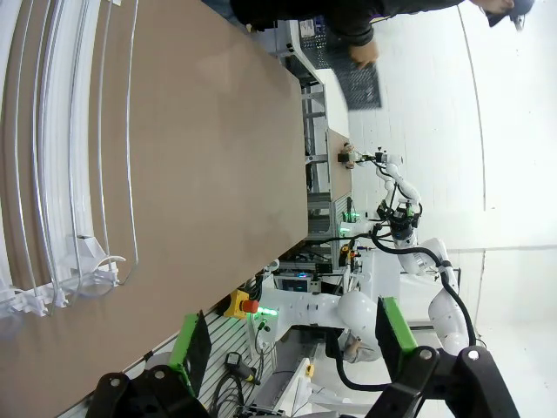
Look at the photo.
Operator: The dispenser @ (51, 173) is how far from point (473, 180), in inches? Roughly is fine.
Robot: Approximately 172 in.
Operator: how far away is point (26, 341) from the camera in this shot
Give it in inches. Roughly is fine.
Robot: Close to 9 in.
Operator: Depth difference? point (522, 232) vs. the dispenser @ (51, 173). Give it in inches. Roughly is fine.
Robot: The gap is 122 in.
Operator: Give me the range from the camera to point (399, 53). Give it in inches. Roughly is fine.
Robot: 148 in or so.
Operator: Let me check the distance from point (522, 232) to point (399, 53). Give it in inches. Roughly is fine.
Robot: Roughly 117 in in a straight line.
